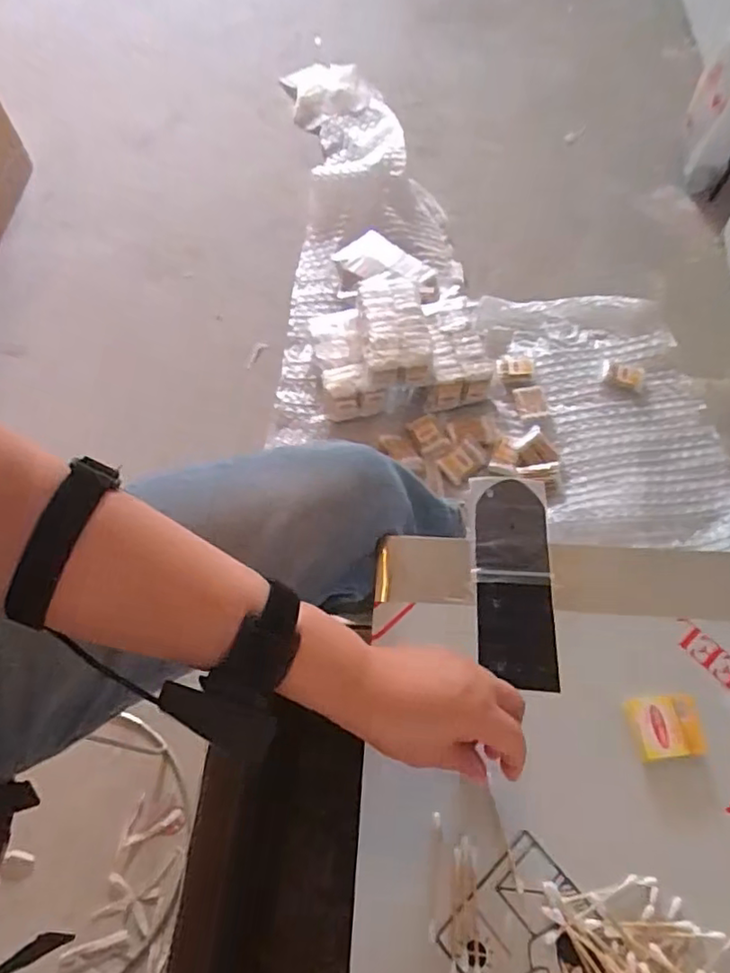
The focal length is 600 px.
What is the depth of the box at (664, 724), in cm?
42.8
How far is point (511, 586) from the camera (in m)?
0.49
